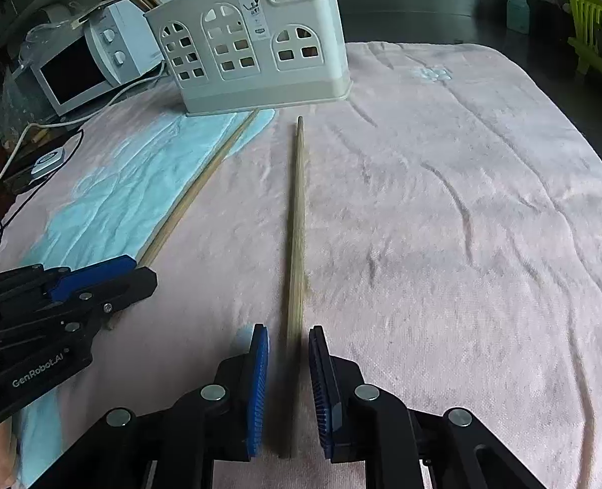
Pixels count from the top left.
Would pixel 336,157 be farther from the viewpoint than pixel 453,360?
Yes

How far into the scene is pixel 422,417, counting from the camera?
7.0 centimeters

What's the distance from my viewpoint to pixel 302,38?
23.1 centimeters

If I'm looking through this camera, how far away is pixel 295,370?
12.3 centimeters

